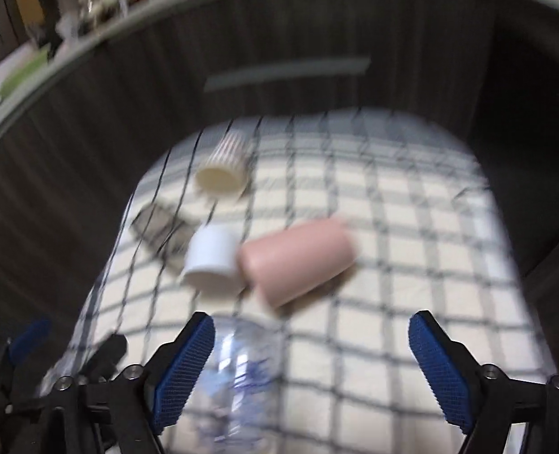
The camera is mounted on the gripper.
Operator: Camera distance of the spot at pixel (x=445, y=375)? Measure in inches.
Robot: 2.7 in
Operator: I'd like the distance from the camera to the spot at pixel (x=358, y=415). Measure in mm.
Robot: 206 mm
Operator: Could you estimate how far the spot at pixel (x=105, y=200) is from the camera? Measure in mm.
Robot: 953 mm
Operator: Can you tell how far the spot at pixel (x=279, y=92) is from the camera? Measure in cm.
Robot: 93.1 cm
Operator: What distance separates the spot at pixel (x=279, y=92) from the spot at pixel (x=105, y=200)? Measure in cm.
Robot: 79.2 cm
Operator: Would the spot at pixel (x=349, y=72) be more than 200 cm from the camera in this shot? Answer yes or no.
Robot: No
